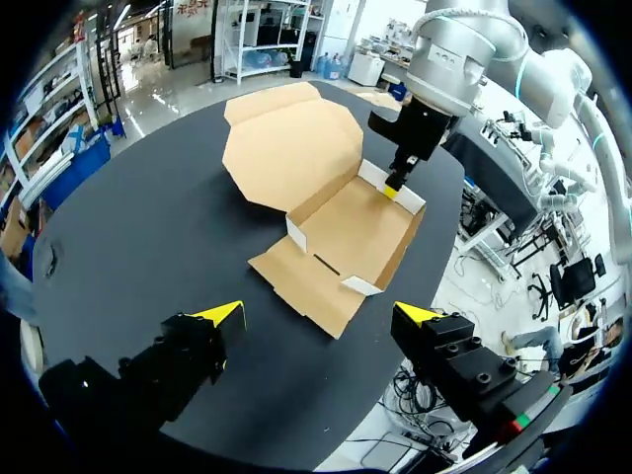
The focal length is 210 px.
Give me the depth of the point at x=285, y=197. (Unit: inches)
10.4 in
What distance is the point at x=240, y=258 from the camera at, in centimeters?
25.6 cm
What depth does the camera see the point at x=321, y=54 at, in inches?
113.2 in
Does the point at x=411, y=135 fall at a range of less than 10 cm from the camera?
nope
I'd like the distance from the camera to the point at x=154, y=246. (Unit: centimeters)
23.1 cm
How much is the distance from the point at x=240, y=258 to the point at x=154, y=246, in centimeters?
13.6 cm
